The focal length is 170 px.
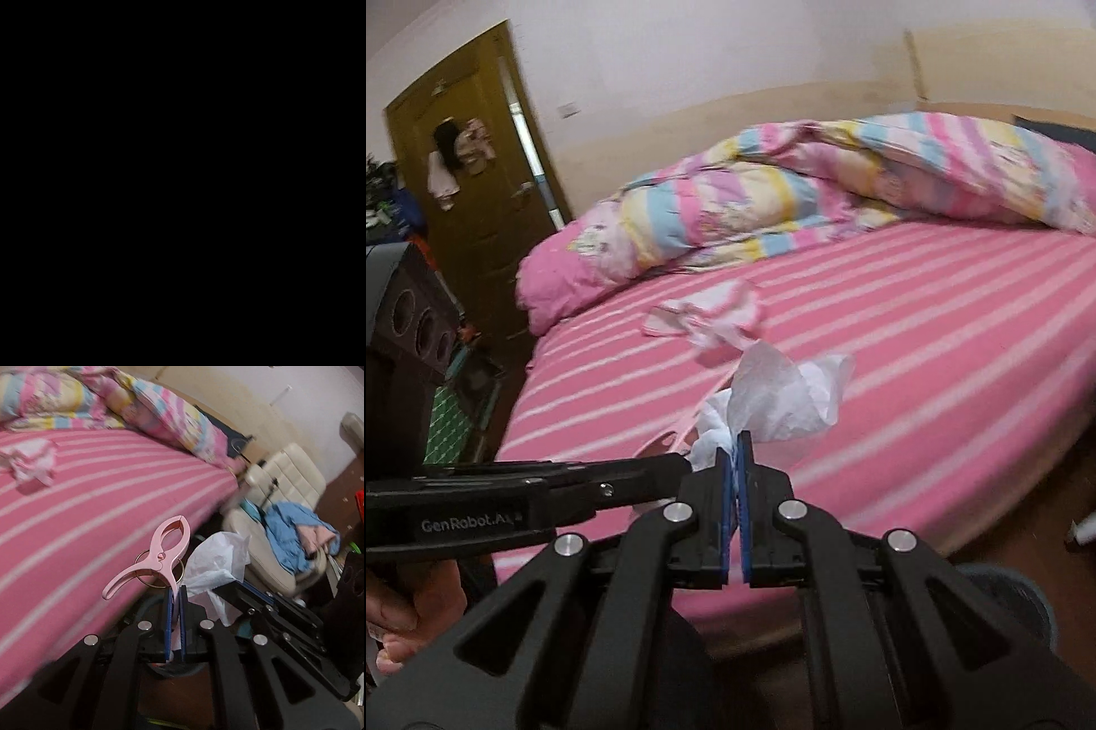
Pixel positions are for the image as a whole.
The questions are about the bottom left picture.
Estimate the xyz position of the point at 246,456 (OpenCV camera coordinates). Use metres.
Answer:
(0.589, -0.830, 1.327)

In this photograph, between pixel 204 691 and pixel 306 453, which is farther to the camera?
pixel 306 453

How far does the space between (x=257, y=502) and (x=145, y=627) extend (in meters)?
1.077

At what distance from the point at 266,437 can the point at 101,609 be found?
1.742 metres

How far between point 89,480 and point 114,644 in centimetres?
38.6

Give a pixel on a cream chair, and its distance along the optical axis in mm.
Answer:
(298,476), 916 mm

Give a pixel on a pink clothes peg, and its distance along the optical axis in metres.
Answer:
[161, 554], 0.131 metres

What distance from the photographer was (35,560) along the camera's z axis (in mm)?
189

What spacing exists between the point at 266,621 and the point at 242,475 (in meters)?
1.515

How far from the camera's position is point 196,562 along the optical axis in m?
0.135

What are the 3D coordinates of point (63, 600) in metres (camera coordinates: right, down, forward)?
(-0.176, 0.079, 0.205)

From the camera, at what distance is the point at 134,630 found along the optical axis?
0.073 metres

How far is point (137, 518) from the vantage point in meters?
0.366

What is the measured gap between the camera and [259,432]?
3.988 ft

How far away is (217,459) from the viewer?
100.4 centimetres

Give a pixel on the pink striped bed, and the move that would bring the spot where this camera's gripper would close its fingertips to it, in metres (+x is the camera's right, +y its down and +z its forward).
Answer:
[50,512], offset (-0.230, -0.101, 0.110)

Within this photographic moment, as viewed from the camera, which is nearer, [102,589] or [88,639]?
[88,639]

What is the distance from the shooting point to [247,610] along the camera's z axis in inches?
4.24

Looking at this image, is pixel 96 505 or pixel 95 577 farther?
pixel 96 505

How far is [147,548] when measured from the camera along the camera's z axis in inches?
14.79
